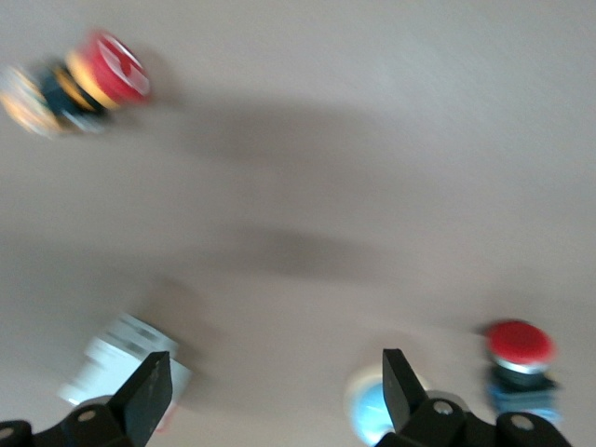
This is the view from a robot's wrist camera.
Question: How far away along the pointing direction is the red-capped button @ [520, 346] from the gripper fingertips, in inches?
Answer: About 2.5 in.

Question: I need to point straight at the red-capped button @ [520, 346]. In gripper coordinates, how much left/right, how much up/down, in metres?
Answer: Right 0.154 m; down 0.027 m.

